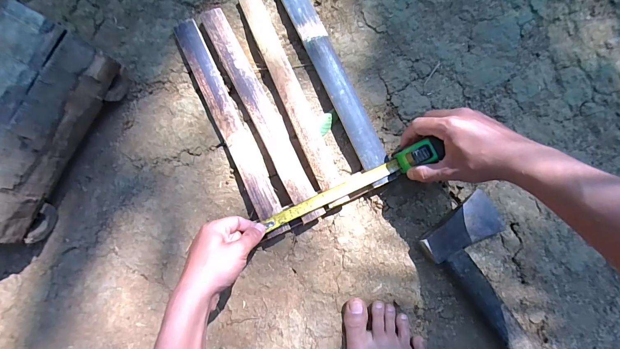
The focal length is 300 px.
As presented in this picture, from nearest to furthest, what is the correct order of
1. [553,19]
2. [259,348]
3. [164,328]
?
[164,328] → [259,348] → [553,19]

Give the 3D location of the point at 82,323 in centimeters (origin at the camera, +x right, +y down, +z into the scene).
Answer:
(-33.8, 22.1, 44.9)

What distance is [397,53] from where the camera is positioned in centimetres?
48.3

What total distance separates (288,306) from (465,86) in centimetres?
43.3

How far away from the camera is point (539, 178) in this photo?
297mm

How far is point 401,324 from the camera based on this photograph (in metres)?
0.420

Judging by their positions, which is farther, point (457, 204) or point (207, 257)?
point (457, 204)

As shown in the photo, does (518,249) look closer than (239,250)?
No

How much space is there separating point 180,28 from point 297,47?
182 millimetres

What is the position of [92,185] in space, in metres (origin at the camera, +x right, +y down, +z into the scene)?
(-0.333, 0.017, 0.463)

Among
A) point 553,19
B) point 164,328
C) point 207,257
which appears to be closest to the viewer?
point 164,328

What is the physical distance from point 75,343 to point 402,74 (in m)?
0.643

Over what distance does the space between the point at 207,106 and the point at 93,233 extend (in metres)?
0.256

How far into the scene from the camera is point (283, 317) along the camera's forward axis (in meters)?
0.438

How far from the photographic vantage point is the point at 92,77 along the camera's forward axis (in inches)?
16.01

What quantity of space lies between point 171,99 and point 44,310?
0.366m

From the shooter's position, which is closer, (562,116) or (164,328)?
(164,328)

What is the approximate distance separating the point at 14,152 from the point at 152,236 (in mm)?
192

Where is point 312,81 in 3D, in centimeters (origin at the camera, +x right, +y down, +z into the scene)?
(0.4, -14.4, 47.1)

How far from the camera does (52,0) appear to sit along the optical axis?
1.611 feet

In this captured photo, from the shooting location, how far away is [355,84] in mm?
468

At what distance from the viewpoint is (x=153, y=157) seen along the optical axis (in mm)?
460

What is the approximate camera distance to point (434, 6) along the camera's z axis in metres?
0.488
